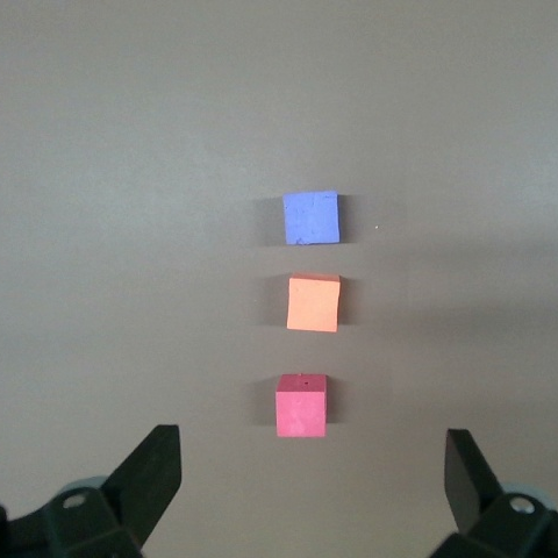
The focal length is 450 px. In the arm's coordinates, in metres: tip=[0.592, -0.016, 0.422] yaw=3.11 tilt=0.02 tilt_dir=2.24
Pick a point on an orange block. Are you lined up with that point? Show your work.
Orange block: pixel (313, 293)
Where the gripper would land: (329, 304)
Error right in the image ≈ -0.018 m
Error up in the image ≈ 0.013 m
Image right, in the arm's axes = (cos(yaw), sin(yaw)) = (cos(3.11), sin(3.11)) = (-1.000, 0.032)
Image up, in the arm's axes = (-sin(yaw), cos(yaw)) = (-0.032, -1.000)
Move = error right * image right + error up * image up = -0.018 * (-1.000, 0.032) + 0.013 * (-0.032, -1.000) = (0.018, -0.014) m
Target = tip + move = (0.592, -0.016) + (0.018, -0.014) = (0.610, -0.030) m
Distance to move = sqrt(0.018^2 + (-0.014)^2) = 0.023 m
Lined up (within 0.02 m)? 0.023 >= 0.02, so no
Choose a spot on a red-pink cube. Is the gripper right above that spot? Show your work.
Red-pink cube: pixel (300, 392)
Where the gripper would land: (329, 304)
Error right in the image ≈ -0.038 m
Error up in the image ≈ -0.108 m
Image right, in the arm's axes = (cos(yaw), sin(yaw)) = (cos(3.11), sin(3.11)) = (-1.000, 0.032)
Image up, in the arm's axes = (-sin(yaw), cos(yaw)) = (-0.032, -1.000)
Move = error right * image right + error up * image up = -0.038 * (-1.000, 0.032) + (-0.108) * (-0.032, -1.000) = (0.041, 0.107) m
Target = tip + move = (0.592, -0.016) + (0.041, 0.107) = (0.633, 0.091) m
Distance to move = sqrt(0.041^2 + 0.107^2) = 0.115 m
Lined up (within 0.02 m)? 0.115 >= 0.02, so no
